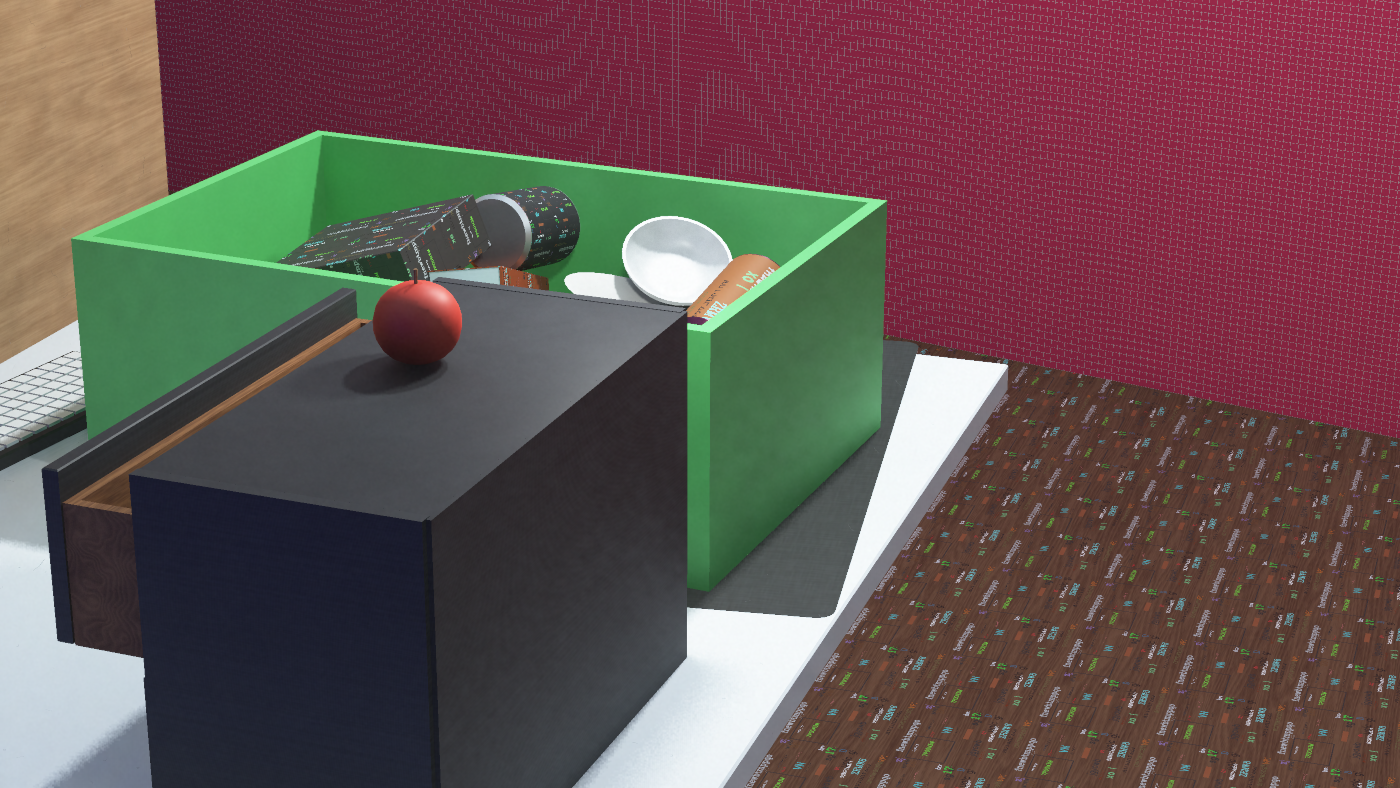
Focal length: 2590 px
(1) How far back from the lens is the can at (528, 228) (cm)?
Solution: 233
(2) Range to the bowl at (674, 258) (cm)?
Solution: 235
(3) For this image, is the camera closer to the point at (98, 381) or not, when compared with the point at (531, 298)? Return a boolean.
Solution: false
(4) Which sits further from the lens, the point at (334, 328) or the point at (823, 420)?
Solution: point at (823, 420)
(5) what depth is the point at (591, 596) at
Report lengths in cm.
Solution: 176
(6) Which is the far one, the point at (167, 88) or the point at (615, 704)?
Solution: point at (167, 88)
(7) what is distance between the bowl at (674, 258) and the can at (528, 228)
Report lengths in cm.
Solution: 14
